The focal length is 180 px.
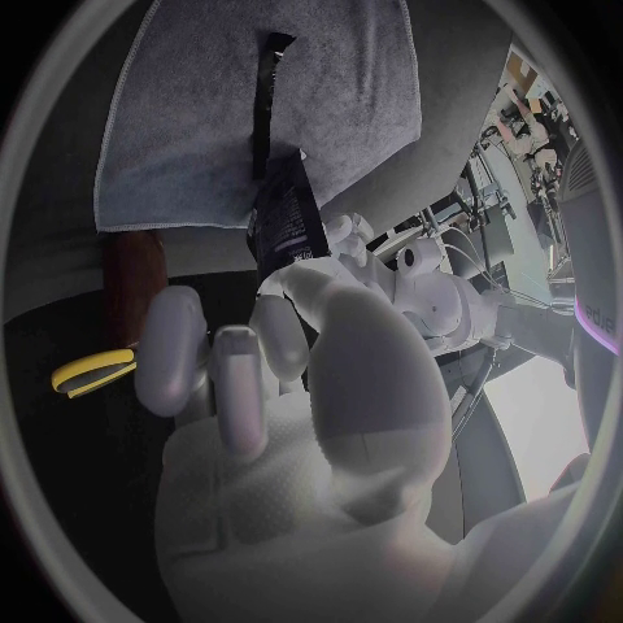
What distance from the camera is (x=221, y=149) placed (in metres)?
0.126

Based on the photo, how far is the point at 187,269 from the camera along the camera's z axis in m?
0.288

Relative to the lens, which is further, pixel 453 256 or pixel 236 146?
pixel 453 256

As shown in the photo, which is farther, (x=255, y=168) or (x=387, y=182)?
(x=387, y=182)

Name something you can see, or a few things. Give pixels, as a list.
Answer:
- black strip (266,105)
- mat (181,117)
- packet (290,221)

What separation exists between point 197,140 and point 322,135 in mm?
133

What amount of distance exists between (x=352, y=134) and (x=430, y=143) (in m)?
0.184

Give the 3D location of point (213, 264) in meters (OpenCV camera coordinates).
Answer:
(-0.191, -0.077, 0.320)

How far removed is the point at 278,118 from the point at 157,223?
0.540ft

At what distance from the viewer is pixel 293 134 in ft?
0.485

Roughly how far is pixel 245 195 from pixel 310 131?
0.331ft

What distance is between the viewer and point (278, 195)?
0.165 meters

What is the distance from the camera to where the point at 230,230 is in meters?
0.252

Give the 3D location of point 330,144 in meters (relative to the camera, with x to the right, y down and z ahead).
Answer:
(0.029, -0.165, 0.177)

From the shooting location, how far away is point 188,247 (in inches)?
9.23

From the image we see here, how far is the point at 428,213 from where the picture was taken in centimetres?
97.9

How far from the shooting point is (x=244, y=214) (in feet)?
0.746

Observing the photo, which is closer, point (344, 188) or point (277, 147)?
point (277, 147)
